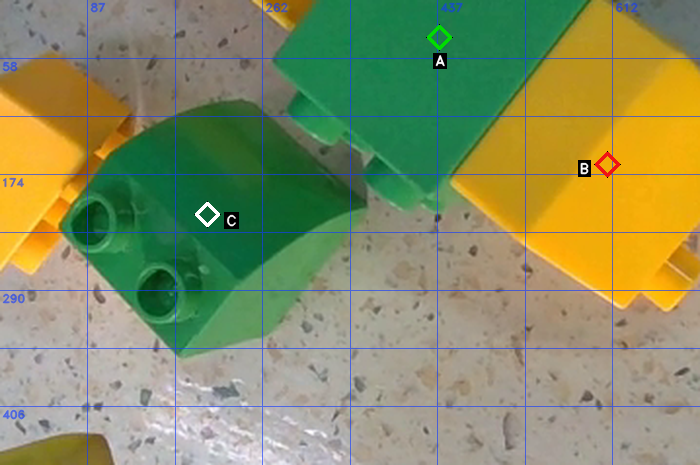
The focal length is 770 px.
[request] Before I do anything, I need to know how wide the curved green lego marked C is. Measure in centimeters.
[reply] roughly 4.0 cm
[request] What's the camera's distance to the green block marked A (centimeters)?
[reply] roughly 10.2 cm
